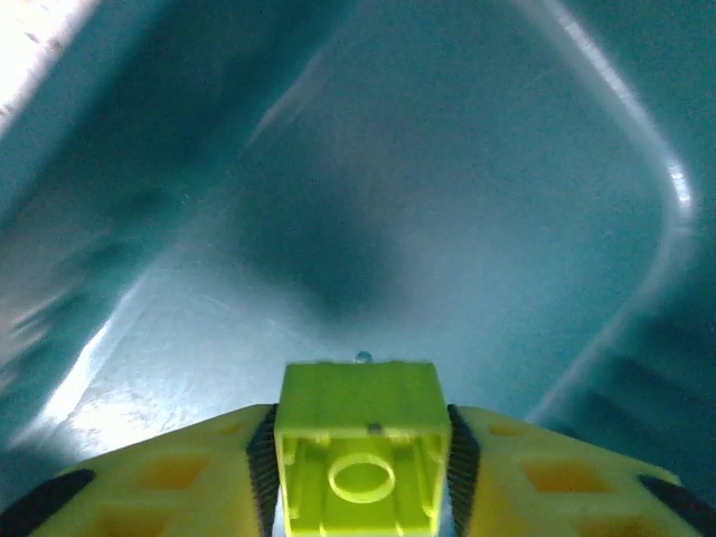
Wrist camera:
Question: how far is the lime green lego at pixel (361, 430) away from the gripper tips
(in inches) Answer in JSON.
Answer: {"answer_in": 0.5}

